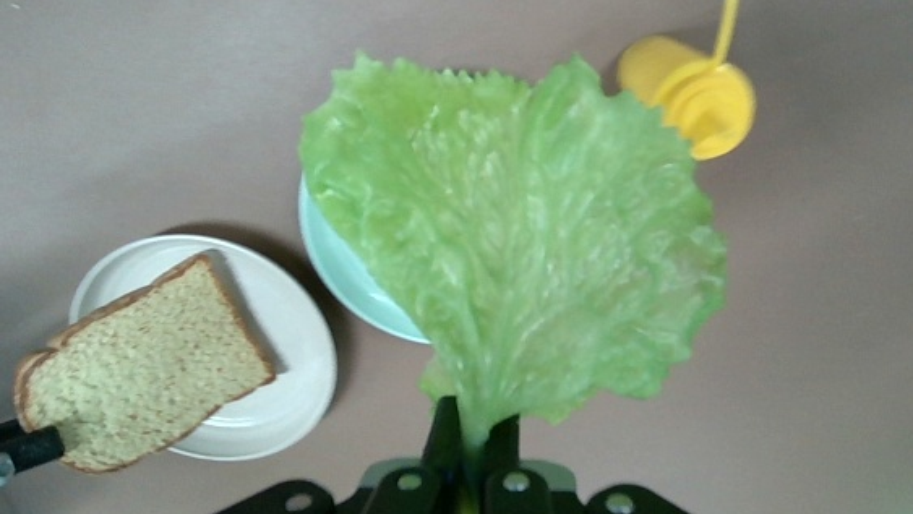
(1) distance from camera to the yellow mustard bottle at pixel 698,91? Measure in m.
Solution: 0.281
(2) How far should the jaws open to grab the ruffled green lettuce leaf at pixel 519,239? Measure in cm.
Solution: 8.3
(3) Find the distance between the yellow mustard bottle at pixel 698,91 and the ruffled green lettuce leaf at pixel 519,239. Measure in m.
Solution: 0.166
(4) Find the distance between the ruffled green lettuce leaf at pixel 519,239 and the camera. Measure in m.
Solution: 0.147
